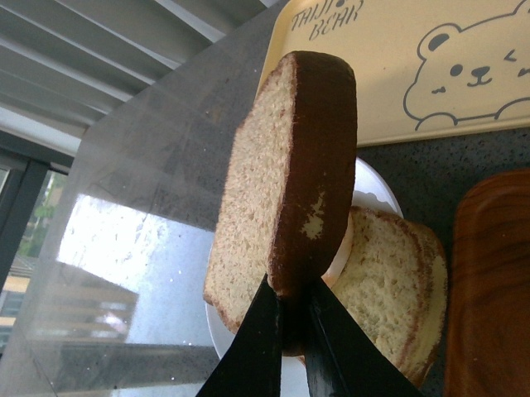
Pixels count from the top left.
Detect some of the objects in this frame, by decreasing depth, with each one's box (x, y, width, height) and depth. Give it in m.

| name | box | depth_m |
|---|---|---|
| yellow bear tray | [261, 0, 269, 146] | 0.256 |
| brown wooden tray | [445, 169, 85, 228] | 0.169 |

